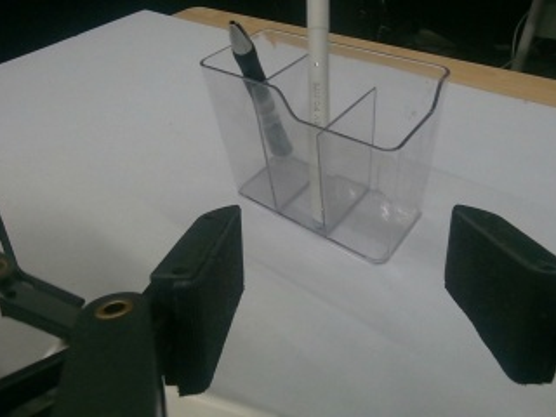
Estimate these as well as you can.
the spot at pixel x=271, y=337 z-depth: 20 cm
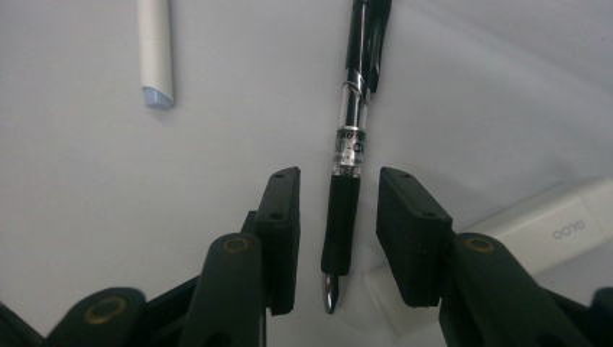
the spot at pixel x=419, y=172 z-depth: 13 cm
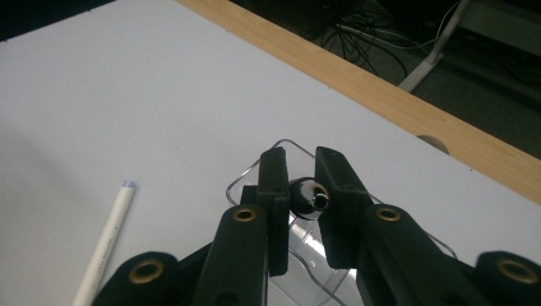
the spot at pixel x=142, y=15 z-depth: 46 cm
